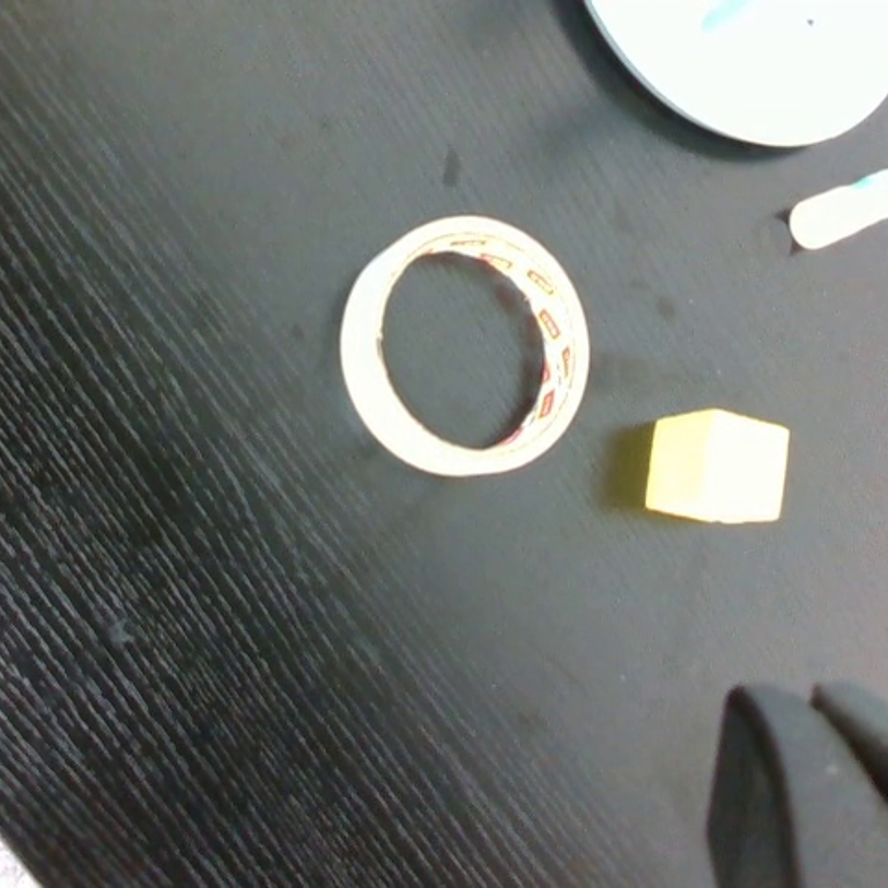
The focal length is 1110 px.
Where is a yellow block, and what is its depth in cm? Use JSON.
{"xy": [716, 463], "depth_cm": 44.9}
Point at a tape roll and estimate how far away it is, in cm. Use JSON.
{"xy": [467, 346], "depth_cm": 45.5}
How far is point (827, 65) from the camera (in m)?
0.54
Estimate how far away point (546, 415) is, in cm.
45.1
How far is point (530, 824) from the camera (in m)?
0.45
